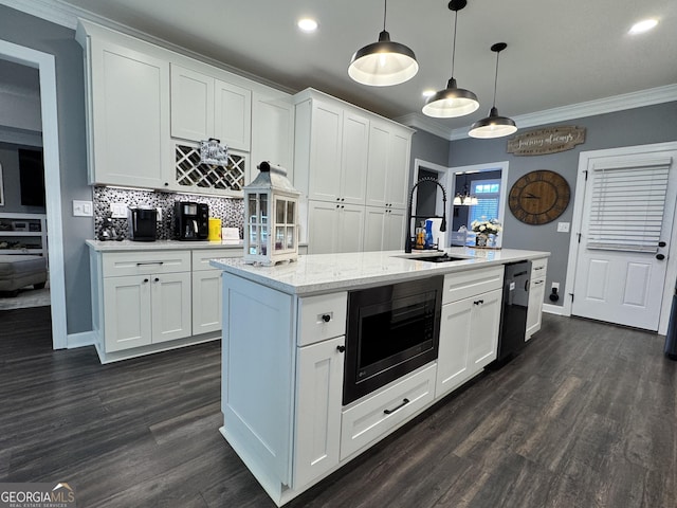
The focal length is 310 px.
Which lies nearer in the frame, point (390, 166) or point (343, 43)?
point (343, 43)

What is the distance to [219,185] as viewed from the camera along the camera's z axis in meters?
3.15

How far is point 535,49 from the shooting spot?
9.21ft

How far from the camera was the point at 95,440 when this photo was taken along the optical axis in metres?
1.58

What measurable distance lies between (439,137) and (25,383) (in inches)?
224

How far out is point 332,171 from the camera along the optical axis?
3.68 m

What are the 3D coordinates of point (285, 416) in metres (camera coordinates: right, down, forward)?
(-0.21, 0.63, 1.20)

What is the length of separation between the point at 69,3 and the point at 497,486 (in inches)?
166

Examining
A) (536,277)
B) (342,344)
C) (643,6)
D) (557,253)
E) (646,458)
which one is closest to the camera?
(342,344)

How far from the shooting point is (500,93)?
3.79 meters

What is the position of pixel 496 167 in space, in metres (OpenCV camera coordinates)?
(2.49, -1.36, 4.91)

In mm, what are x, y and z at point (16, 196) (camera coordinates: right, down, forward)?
(-5922, -1060, 5723)

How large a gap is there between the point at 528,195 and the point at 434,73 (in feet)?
7.76

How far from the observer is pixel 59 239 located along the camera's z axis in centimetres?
255

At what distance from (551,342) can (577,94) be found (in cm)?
295

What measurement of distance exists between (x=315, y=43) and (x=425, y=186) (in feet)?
12.1

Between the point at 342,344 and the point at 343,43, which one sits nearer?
the point at 342,344

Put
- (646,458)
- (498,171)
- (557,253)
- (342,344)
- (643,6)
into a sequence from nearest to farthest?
(342,344) < (646,458) < (643,6) < (557,253) < (498,171)

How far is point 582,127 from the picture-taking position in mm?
4062

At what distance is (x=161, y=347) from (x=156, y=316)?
1.02 ft

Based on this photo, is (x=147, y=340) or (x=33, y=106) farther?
(x=33, y=106)

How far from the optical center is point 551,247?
4.35m

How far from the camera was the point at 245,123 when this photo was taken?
318 centimetres
